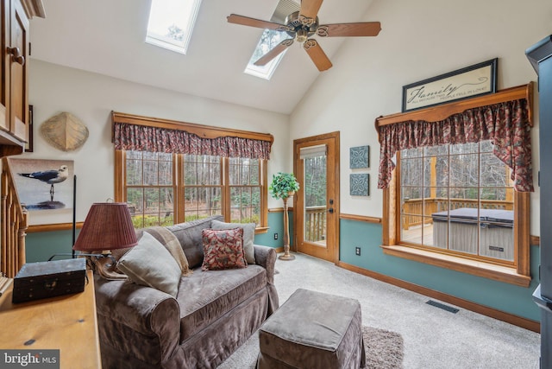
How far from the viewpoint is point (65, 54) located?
121 inches

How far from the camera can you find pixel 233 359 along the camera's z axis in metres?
2.10

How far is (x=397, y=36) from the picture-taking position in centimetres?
355

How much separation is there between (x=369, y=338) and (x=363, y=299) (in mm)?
830

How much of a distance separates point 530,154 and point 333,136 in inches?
97.5

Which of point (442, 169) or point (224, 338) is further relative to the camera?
point (442, 169)

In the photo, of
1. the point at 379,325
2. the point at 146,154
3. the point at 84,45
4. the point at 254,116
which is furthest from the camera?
the point at 254,116

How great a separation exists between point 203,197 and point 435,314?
3453mm

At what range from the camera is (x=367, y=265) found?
155 inches

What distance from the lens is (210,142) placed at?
429 cm

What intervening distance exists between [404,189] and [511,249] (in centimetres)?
128

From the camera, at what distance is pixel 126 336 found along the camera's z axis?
5.74 ft

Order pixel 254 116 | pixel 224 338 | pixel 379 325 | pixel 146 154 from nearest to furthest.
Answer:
pixel 224 338, pixel 379 325, pixel 146 154, pixel 254 116

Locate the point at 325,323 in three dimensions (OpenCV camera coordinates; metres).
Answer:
(0.32, 0.90, 1.72)

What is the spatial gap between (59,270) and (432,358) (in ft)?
8.64

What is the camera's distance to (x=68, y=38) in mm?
2965

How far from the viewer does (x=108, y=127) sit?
136 inches

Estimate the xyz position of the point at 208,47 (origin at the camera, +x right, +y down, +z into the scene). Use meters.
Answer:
(-0.92, -1.87, 3.62)

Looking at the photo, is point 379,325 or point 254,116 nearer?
point 379,325

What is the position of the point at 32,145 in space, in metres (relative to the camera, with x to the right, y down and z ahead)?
(-2.72, -0.43, 2.96)

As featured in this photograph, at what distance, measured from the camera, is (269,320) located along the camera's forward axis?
179 cm

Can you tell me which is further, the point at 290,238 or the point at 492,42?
the point at 290,238

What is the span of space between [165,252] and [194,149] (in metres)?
2.16
